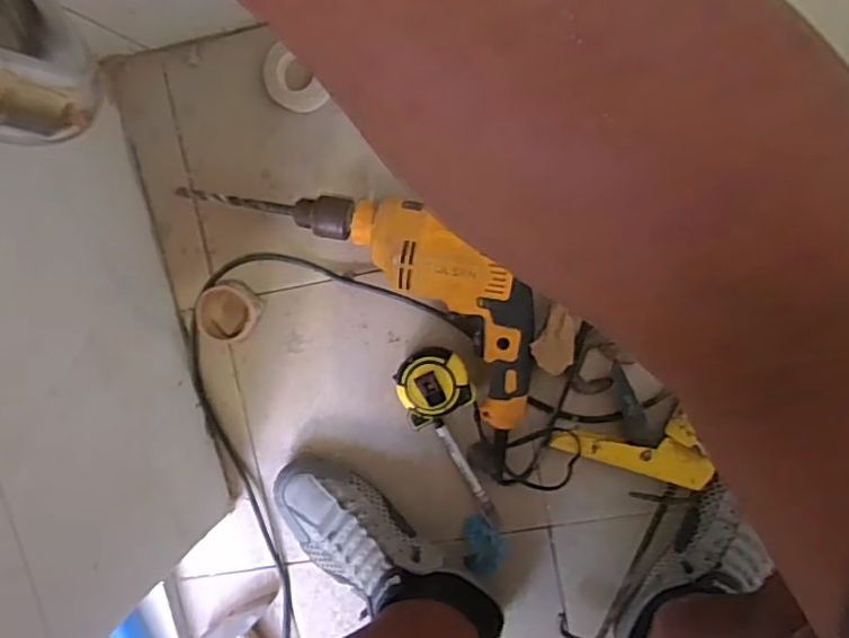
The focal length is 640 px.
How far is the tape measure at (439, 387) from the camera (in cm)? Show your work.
Edges: (398, 400), (465, 363)
True size parallel to the image plane ~ 7.7 cm
Size in pixels = sqrt((465 - 398)**2 + (400 - 363)**2) = 77 px
Distance from the camera = focal length * true size / size in pixels = 640 * 7.7 / 77 = 64.0 cm
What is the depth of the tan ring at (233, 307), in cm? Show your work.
Edges: (194, 308), (264, 308)
True size parallel to the image plane ~ 7.2 cm
Size in pixels = 264 - 194 = 70 px
Distance from the camera = focal length * true size / size in pixels = 640 * 7.2 / 70 = 65.8 cm
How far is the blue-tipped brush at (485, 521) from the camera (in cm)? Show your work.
Edges: (443, 423), (477, 575)
True size parallel to the image plane ~ 16.3 cm
Size in pixels = sqrt((477 - 443)**2 + (575 - 423)**2) = 156 px
Distance from the camera = focal length * true size / size in pixels = 640 * 16.3 / 156 = 66.9 cm
